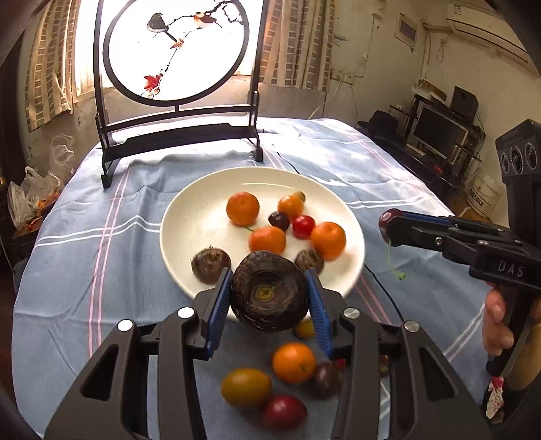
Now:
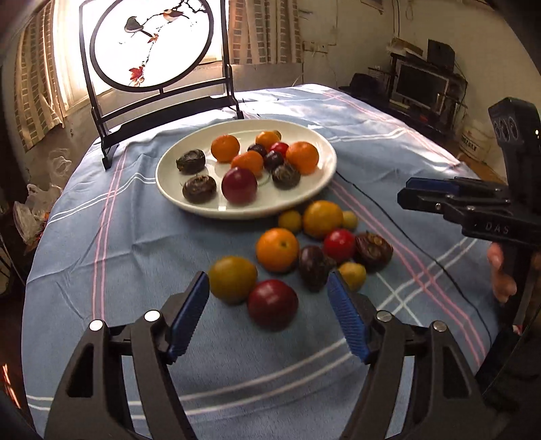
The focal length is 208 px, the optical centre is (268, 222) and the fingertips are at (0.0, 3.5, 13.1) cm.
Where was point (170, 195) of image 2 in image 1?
[176, 270]
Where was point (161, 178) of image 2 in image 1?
[165, 236]
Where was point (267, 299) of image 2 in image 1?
[281, 415]
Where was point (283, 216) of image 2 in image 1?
[302, 323]
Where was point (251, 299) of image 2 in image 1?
[264, 412]
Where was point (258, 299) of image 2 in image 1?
[273, 415]
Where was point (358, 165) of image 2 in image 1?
[379, 245]
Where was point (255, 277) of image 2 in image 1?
[269, 390]
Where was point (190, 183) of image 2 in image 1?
[201, 258]
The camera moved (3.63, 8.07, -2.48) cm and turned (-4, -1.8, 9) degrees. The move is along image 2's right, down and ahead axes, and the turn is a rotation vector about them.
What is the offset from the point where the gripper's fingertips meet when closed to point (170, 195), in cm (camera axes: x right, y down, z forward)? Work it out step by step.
Same point in image 1: (176, 270)
Lens distortion: too large to triangulate
Depth by eye ~ 22.5 cm
Right of the camera ~ -11.5 cm
Down from the camera ~ -3.2 cm
From the fingertips = (right, down, depth) - fingertips = (-11.5, -3.2, 22.5) - (0.0, 3.5, 13.1) = (-11.5, -6.7, 9.4) cm
If I closed now, would that point be between the fingertips? no
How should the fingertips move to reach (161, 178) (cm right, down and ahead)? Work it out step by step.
Same point in image 1: (165, 236)
Lens distortion: too large to triangulate
Depth by eye ~ 24.6 cm
Right of the camera ~ -14.2 cm
Down from the camera ~ -5.8 cm
From the fingertips = (right, down, depth) - fingertips = (-14.2, -5.8, 24.6) - (0.0, 3.5, 13.1) = (-14.2, -9.3, 11.5) cm
If I closed now, would that point be between the fingertips? no
